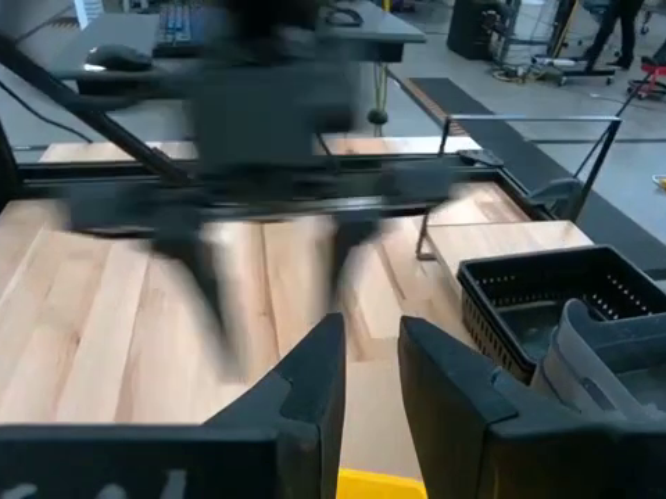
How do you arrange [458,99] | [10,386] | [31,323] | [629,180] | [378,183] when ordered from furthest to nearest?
[458,99] → [629,180] → [31,323] → [10,386] → [378,183]

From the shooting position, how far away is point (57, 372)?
394mm

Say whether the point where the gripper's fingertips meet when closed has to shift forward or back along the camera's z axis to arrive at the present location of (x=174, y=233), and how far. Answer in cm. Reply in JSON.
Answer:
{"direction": "forward", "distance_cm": 9.0}

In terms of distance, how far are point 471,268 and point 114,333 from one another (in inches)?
13.39

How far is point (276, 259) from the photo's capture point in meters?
0.540

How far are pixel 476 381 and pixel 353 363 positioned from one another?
0.365m

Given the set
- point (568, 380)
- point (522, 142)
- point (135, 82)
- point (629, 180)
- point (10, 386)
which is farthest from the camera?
point (522, 142)

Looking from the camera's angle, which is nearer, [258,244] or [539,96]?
[258,244]

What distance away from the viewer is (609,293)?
406 mm

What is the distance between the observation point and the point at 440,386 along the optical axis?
77 millimetres

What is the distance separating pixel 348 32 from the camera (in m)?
0.930

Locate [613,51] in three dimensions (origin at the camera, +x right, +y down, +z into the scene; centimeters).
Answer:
(275.2, -193.5, 436.3)

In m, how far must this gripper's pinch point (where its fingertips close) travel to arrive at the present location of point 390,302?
0.391

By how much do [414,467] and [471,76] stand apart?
4.212 m

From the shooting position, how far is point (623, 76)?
4327mm

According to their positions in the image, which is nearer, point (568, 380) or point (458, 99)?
point (568, 380)

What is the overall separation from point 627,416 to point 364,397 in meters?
0.222

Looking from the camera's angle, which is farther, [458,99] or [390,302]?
[458,99]

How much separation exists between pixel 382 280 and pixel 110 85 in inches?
27.53

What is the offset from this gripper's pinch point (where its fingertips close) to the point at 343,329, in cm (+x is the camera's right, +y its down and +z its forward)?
(-0.9, -0.2, -1.0)

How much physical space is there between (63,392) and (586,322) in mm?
405

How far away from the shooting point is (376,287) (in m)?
0.513

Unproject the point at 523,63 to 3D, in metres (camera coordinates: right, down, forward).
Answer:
(1.801, -1.760, 4.222)

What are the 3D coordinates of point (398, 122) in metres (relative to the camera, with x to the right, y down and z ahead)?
(0.453, -0.871, 3.092)

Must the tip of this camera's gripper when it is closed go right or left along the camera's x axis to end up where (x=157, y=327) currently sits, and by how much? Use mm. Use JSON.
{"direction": "left", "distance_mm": 185}

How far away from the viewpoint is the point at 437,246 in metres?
0.510

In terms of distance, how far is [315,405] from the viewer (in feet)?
0.214
